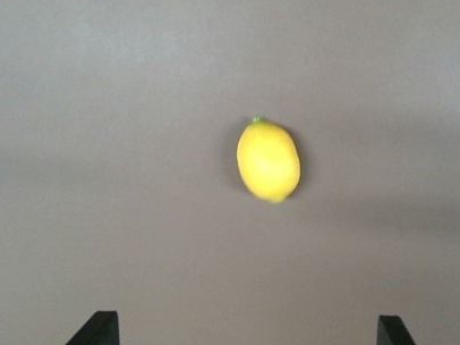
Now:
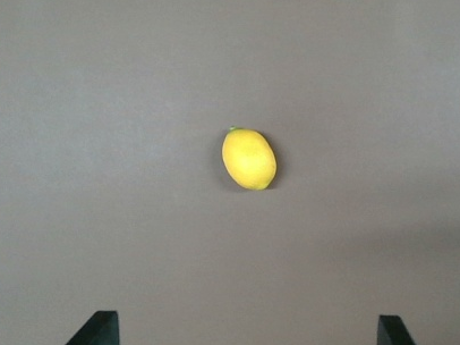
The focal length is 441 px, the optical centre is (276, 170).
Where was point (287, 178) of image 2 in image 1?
[308, 189]
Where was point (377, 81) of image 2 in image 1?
[446, 95]
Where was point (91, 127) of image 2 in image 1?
[84, 79]
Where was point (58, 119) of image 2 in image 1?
[45, 61]
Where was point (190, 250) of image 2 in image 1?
[180, 246]
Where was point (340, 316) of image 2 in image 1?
out of view
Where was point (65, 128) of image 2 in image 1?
[52, 74]
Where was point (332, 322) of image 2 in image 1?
out of view
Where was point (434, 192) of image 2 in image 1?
out of view
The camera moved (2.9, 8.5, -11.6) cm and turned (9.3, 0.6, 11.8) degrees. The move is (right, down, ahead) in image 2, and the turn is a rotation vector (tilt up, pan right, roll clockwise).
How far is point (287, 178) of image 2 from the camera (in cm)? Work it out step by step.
Same point in image 1: (308, 189)
Lens distortion: small
Without the rotation = (308, 189) rotated by (-9.3, -0.6, -11.8) degrees = (315, 255)
Shift in y = 255 - 178 = 77 px
Pixels from centre = 255 - 170 = 85 px
Depth = (focal length * move down - pixels from centre * move ahead) / shift = (441 * 8.5 - 85 * (-11.6)) / 77 = (3748.5 - (-986)) / 77 = 4734.5 / 77 = 61.5 cm
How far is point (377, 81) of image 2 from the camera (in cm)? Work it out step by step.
Same point in image 1: (446, 95)
Lens distortion: small
Without the rotation = (446, 95) rotated by (-9.3, -0.6, -11.8) degrees = (426, 135)
Shift in y = 135 - 81 = 54 px
Pixels from centre = 135 - 170 = -35 px
Depth = (focal length * move down - pixels from centre * move ahead) / shift = (441 * 8.5 - (-35) * (-11.6)) / 54 = (3748.5 - 406) / 54 = 3342.5 / 54 = 61.9 cm
